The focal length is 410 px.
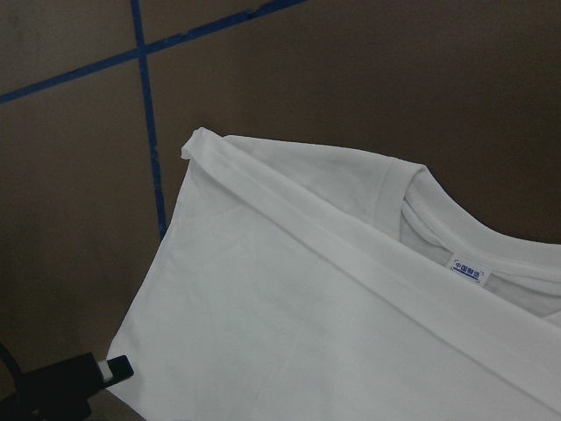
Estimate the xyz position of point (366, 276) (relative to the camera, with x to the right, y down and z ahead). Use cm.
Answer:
(6.9, 5.5, 33.0)

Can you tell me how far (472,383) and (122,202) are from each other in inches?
14.27

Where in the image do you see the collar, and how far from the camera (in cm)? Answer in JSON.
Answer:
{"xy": [491, 237], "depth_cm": 29.6}

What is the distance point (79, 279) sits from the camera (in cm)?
45.4

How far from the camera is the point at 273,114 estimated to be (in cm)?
36.5

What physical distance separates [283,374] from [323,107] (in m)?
0.238

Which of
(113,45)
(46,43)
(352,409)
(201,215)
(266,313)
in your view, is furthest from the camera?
(46,43)

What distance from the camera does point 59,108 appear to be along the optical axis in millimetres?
457

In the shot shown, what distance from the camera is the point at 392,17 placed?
33.2 centimetres

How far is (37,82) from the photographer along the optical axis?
468 millimetres

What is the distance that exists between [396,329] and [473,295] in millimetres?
65

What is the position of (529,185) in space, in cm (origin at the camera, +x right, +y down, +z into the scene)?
(18.5, -1.8, 30.1)

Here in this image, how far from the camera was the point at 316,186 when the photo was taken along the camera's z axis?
352 millimetres

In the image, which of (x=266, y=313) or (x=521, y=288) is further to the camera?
(x=266, y=313)

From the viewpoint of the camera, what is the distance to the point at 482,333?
29.6cm

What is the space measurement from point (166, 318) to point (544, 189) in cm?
34.7

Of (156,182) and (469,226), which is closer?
(469,226)

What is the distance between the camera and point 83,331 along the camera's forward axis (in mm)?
454
